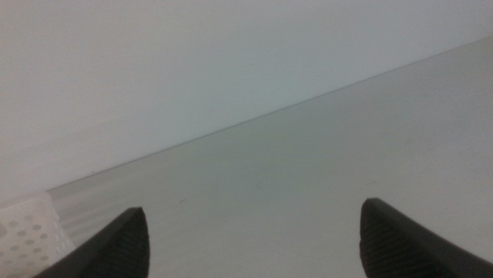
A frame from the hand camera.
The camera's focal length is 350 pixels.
Question: Relative to the gripper's current aim, how far over and up or down is the white dustbin at [36, 243]?
Answer: 23.2 centimetres to the left, 17.1 centimetres down

Question: how far ahead along the gripper direction is the white dustbin at [36, 243]
Answer: about 21.6 centimetres

